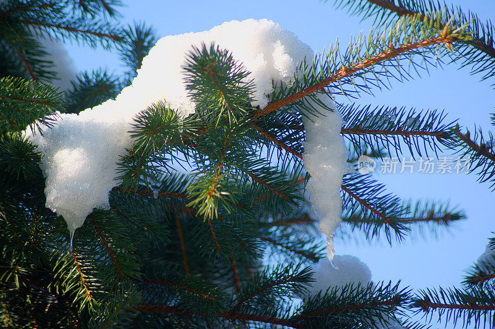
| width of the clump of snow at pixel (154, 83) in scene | 26.8 cm |
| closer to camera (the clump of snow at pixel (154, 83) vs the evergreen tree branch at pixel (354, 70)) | The evergreen tree branch |
